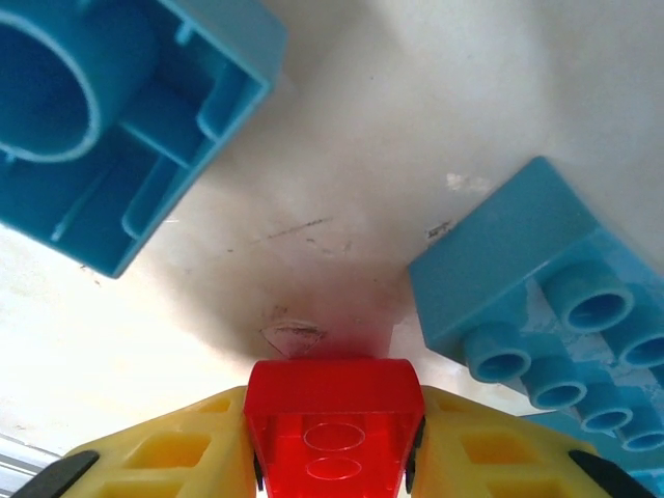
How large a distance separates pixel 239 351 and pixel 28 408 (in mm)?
69

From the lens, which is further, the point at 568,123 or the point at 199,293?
the point at 199,293

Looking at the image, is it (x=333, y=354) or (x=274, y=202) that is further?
(x=333, y=354)

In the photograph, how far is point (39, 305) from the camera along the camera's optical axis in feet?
0.283

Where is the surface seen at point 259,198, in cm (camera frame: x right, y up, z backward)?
(-1.2, 0.9, -7.0)

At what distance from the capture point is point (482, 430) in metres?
0.070

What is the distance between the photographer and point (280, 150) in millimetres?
64

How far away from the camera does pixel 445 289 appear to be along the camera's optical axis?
2.76 inches

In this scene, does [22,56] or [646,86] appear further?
[646,86]

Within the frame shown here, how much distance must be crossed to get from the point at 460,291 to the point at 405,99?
32 mm

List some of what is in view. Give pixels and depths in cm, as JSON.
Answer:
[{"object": "red lego", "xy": [332, 406], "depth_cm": 7.4}]

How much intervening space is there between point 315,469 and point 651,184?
0.279ft

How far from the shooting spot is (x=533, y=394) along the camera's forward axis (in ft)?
0.226

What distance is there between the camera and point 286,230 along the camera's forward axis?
0.245 feet

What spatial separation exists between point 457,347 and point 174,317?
2.36 inches

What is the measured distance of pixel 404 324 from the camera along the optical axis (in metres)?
0.094

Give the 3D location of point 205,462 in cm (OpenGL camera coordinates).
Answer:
(-1.9, -3.1, -6.1)

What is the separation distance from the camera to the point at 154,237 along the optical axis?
0.245 ft
